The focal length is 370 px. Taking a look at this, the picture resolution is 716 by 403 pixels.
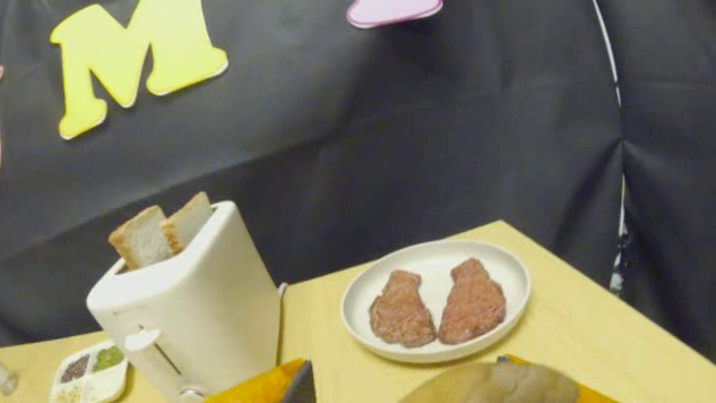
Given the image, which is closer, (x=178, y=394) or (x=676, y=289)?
(x=178, y=394)

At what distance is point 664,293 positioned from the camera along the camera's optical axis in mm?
553

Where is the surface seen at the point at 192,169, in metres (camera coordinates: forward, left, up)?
(0.553, 0.271, 0.063)

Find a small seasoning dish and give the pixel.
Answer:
[88,375]

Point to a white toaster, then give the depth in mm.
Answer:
(182, 308), 233 mm

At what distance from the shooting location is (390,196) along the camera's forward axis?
60.7 centimetres

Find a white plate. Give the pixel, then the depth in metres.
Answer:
(437,263), 0.421 metres

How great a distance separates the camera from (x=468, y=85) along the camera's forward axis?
57.6 cm

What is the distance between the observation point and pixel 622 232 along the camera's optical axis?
2.187ft

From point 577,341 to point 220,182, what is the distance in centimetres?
54.5

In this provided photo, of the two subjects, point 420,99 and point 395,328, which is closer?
point 395,328

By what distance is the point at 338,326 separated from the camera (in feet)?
1.21

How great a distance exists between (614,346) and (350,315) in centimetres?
25.5

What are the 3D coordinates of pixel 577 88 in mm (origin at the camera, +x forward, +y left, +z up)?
(588, -420, 261)

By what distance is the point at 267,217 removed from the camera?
58.7 centimetres

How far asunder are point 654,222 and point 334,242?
649 millimetres

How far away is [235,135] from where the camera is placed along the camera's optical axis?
0.55m

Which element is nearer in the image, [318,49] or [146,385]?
[146,385]

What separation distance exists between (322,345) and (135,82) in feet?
1.85

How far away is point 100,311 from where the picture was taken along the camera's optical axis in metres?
0.22
